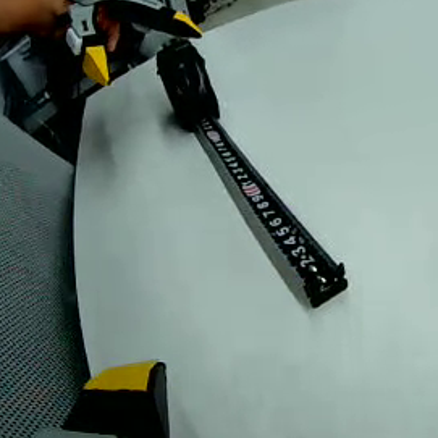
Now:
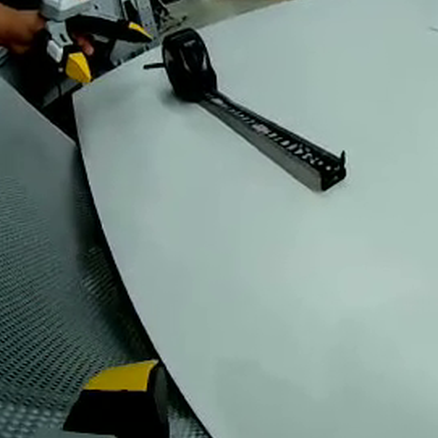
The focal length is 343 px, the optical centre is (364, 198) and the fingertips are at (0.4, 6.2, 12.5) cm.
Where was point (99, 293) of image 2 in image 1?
[69, 357]
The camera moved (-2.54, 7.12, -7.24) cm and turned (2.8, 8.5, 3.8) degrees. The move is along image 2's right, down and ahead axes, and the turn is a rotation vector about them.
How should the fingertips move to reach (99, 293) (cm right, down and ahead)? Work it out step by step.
In image 1: (69, 357)
Lens distortion: too large to triangulate
Depth by eye: about 19.8 cm
Right of the camera: about -20.5 cm
Down from the camera: about 7.3 cm
Offset = (right, down, depth) - fingertips = (-20.5, 7.3, 19.8) - (0.4, 6.2, 12.5) = (-20.9, 1.1, 7.3) cm
Would closing now pinch that exact spot? no
